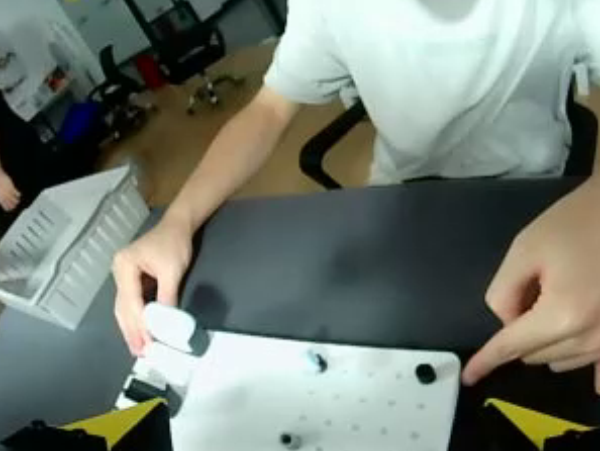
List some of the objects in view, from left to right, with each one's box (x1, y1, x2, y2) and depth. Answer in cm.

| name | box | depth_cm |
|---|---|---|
| black office chair | [89, 44, 145, 107] | 354.3 |
| black office chair | [147, 0, 244, 115] | 298.9 |

